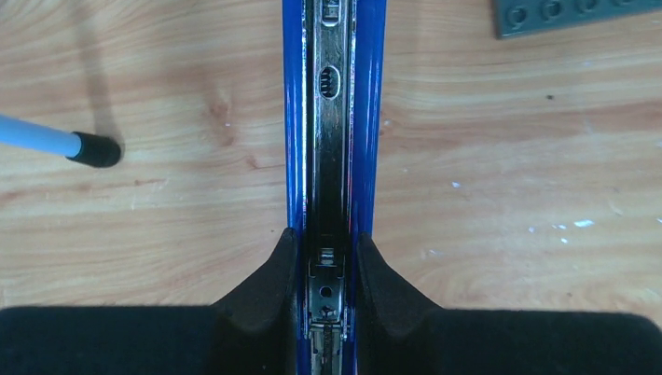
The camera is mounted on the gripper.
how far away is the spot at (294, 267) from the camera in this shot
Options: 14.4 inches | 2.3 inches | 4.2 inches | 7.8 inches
4.2 inches
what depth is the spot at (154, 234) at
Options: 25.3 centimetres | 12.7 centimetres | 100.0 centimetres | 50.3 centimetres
25.3 centimetres
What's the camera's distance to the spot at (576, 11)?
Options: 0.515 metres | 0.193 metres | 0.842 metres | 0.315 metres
0.193 metres
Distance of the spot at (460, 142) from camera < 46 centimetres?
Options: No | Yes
Yes
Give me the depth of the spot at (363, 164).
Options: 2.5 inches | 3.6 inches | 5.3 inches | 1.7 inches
5.3 inches
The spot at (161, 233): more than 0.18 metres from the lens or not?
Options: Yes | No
Yes
